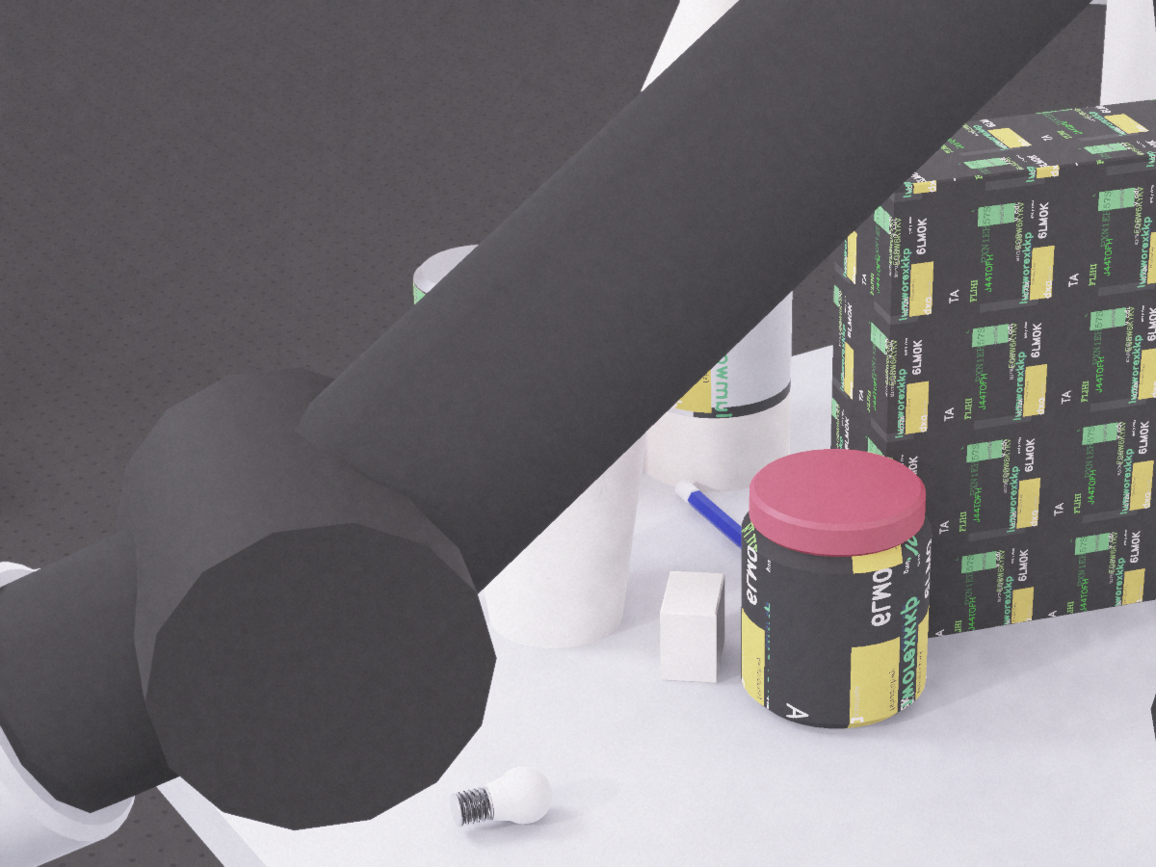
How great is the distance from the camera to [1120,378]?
113.8 cm

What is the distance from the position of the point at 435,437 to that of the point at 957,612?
601mm

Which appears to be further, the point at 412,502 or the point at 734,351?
the point at 734,351

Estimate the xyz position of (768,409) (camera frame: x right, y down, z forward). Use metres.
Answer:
(0.093, -0.012, 1.292)

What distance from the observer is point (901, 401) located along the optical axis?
1.11 metres

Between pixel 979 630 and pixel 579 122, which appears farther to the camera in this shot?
pixel 579 122

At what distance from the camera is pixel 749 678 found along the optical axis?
1113 millimetres

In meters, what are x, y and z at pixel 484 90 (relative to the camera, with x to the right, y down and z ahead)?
(-0.148, -0.540, 4.148)

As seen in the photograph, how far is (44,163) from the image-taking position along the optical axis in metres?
3.89

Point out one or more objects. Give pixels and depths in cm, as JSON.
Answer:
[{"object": "block", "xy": [693, 626], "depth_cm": 112.6}, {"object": "bulb", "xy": [505, 799], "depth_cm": 103.2}]

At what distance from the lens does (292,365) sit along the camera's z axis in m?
3.21

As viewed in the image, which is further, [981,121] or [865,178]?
[981,121]

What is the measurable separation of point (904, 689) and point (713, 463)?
22.6 centimetres

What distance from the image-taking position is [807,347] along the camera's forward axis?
3226mm

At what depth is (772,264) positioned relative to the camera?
62.6 centimetres

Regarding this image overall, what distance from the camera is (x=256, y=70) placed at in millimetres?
4262

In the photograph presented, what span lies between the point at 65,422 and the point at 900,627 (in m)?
2.13

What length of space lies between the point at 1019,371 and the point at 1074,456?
0.05m
